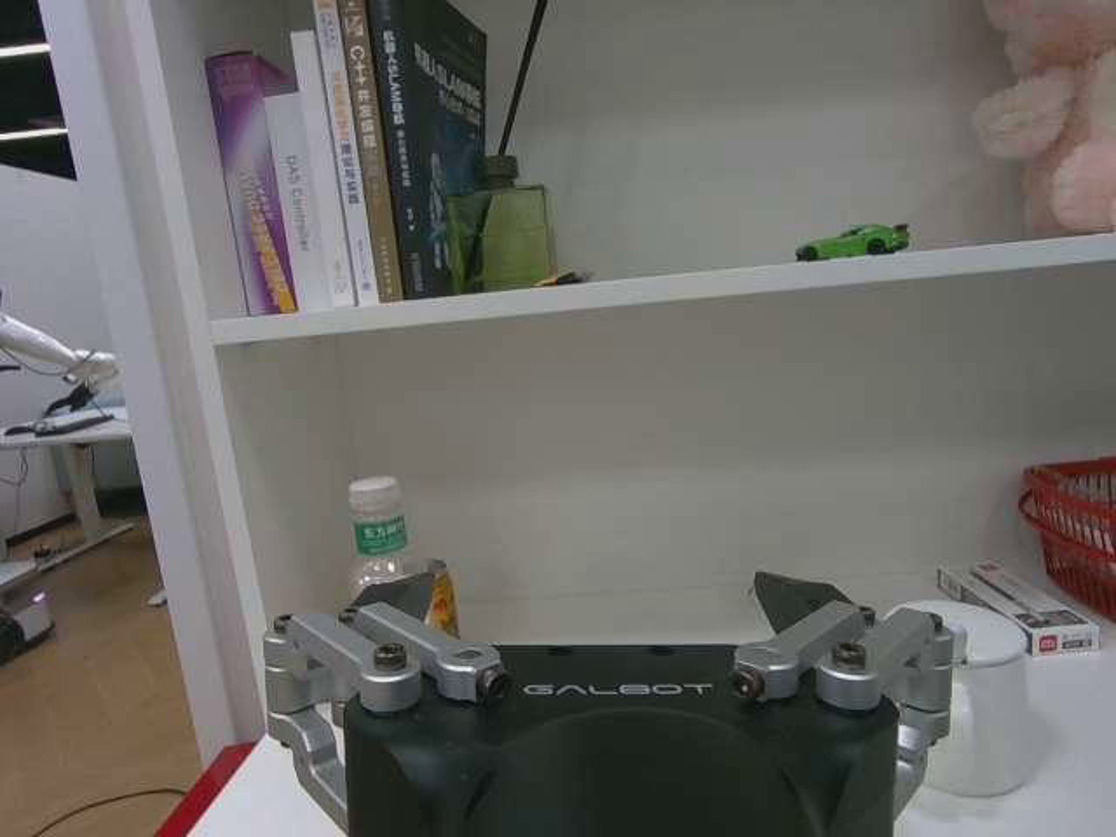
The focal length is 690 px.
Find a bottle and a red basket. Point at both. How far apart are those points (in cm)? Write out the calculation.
Bottle: pixel (389, 562), depth ≈ 56.7 cm
Red basket: pixel (1068, 501), depth ≈ 63.2 cm
Offset across the image ≈ 61.4 cm
Depth offset = 63.2 − 56.7 = 6.5 cm
Distance = √(offset across the image² + depth offset²) = √(61.4² + 6.5²) = 61.7 cm
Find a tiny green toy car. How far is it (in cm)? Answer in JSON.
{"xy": [869, 239], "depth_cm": 51.2}
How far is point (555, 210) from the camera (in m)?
0.714
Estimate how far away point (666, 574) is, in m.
0.784
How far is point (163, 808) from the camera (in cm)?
164.3
